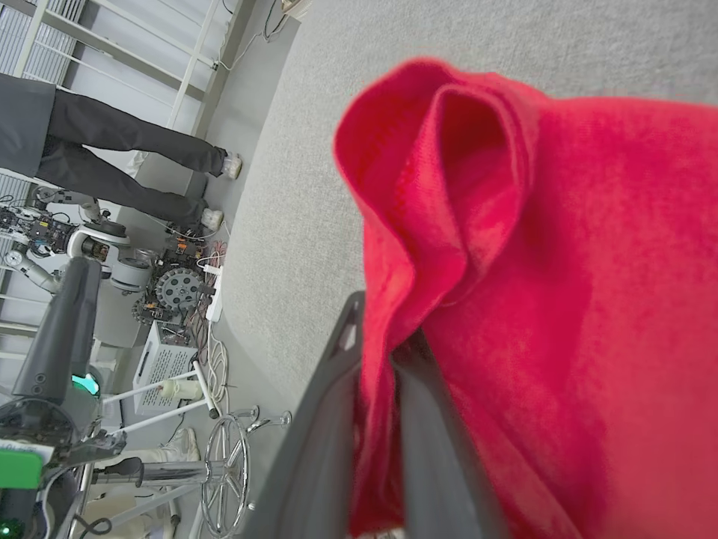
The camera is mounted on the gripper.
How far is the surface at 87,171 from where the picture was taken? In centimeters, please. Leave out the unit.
146.1
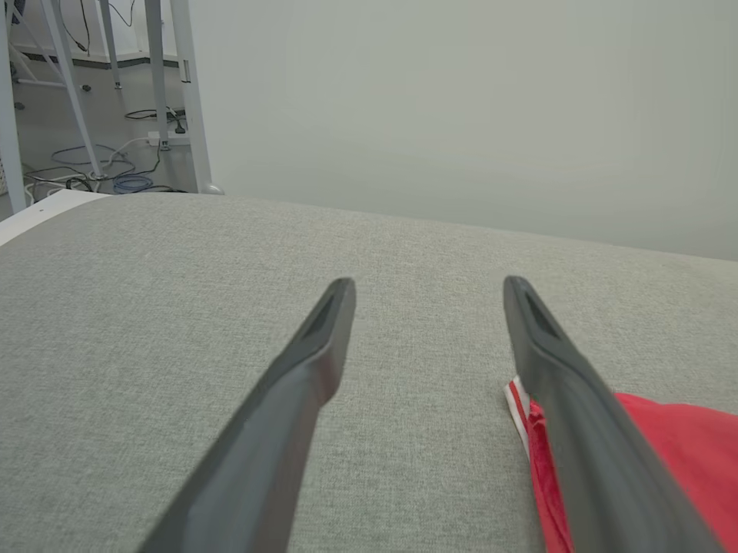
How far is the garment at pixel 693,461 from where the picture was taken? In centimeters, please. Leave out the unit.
17.2
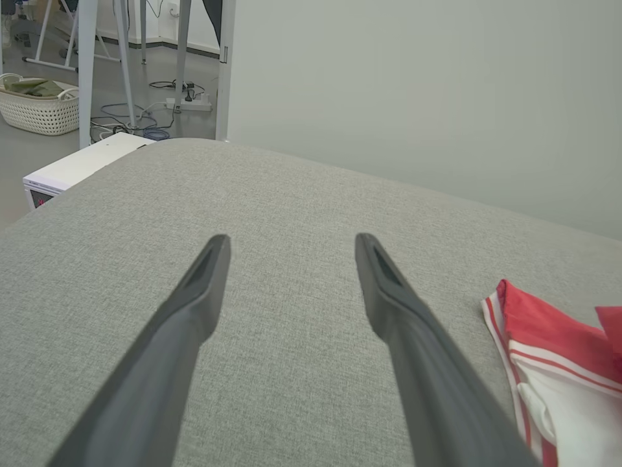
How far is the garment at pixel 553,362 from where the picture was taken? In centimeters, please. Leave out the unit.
24.8
